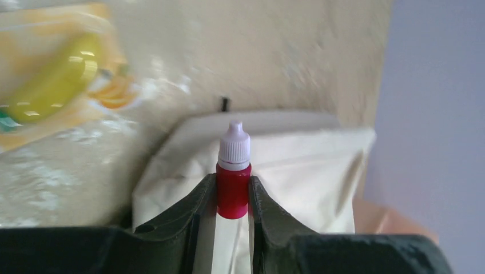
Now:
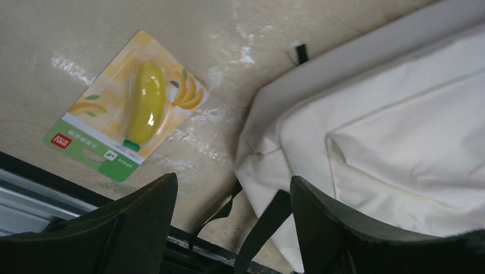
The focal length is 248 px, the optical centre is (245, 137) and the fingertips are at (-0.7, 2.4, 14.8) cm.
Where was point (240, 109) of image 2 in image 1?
[158, 132]
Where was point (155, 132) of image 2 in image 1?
[46, 118]
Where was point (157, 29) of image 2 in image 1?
[120, 12]
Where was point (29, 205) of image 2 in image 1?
out of view
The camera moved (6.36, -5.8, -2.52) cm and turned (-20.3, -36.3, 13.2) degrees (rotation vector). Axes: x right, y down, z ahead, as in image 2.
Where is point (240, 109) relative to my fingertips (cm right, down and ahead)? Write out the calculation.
Match in image 1: (158, 132)
Lens distortion: small
Corrected for the turn = (158, 132) rotated by (20.3, 36.3, -13.2) degrees = (311, 40)
Parallax in x = 311 − 240 = 71 px
Pixels from centre = 311 − 245 = 66 px
Depth = (focal length × move right − pixels from centre × move ahead) ÷ parallax = (248 × 6.36 − 66 × (-2.52)) ÷ 71 = (1577.28 − (-166.32)) ÷ 71 = 1743.6 ÷ 71 = 24.6 cm
Right of the camera = (x − centre x) × depth ÷ focal length = (240 − 245) × 24.6 ÷ 248 = -0.5 cm
Down from the camera = (y − centre y) × depth ÷ focal length = (109 − 137) × 24.6 ÷ 248 = -2.8 cm
Offset = (right, down, depth) − fingertips = (-0.5, -2.8, 24.6) − (-0.7, 2.4, 14.8) = (0.2, -5.2, 9.8) cm
If I closed now, would that point be between the fingertips? no
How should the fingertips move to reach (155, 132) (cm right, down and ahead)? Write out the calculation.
Match in image 1: (46, 118)
Lens distortion: small
Corrected for the turn = (46, 118) rotated by (20.3, 36.3, -13.2) degrees = (221, 60)
Parallax in y = 60 − 132 = -72 px
Pixels from centre = 60 − 137 = -77 px
Depth = (focal length × move down − pixels from centre × move ahead) ÷ parallax = (248 × (-5.8) − (-77) × (-2.52)) ÷ (-72) = (-1438.4 − 194.04) ÷ (-72) = -1632.44 ÷ (-72) = 22.7 cm
Right of the camera = (x − centre x) × depth ÷ focal length = (155 − 245) × 22.7 ÷ 248 = -8.2 cm
Down from the camera = (y − centre y) × depth ÷ focal length = (132 − 137) × 22.7 ÷ 248 = -0.5 cm
Offset = (right, down, depth) − fingertips = (-8.2, -0.5, 22.7) − (-0.7, 2.4, 14.8) = (-7.5, -2.9, 7.9) cm
If I closed now, would that point be between the fingertips? no
